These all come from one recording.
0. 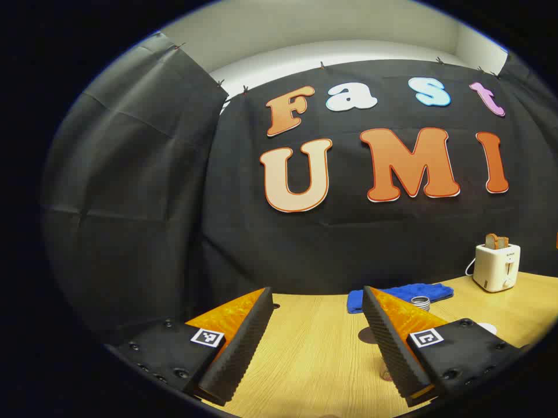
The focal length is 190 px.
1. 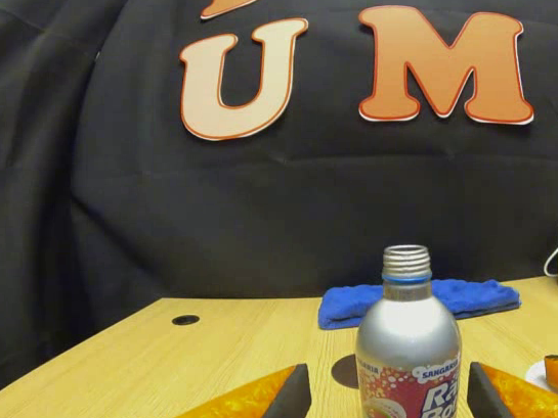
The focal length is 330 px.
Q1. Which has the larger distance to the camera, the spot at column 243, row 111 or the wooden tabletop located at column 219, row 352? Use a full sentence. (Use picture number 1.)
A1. Comparing how far the spot at column 243, row 111 and the wooden tabletop located at column 219, row 352 are from the camera, the farther is the spot at column 243, row 111.

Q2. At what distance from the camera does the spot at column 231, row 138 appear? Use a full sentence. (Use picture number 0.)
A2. The photo places the spot at column 231, row 138 at a depth of 36.0 in.

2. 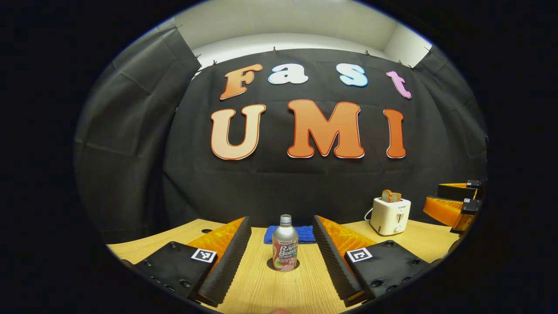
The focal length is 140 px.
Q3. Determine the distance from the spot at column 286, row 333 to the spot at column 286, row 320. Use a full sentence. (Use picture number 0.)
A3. The distance from the spot at column 286, row 333 to the spot at column 286, row 320 is 3.3 in.

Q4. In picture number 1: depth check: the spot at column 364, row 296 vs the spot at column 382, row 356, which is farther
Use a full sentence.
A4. Of the spot at column 364, row 296 and the spot at column 382, row 356, the one with the larger depth is the spot at column 364, row 296.

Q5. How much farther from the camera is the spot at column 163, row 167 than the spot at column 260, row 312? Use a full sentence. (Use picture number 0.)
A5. The range offset of the spot at column 163, row 167 beyond the spot at column 260, row 312 is 22.0 in.

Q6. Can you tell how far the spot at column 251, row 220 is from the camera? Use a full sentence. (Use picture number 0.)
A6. The camera's distance to the spot at column 251, row 220 comes out to 30.2 in.

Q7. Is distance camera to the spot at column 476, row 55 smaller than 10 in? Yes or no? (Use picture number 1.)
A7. no

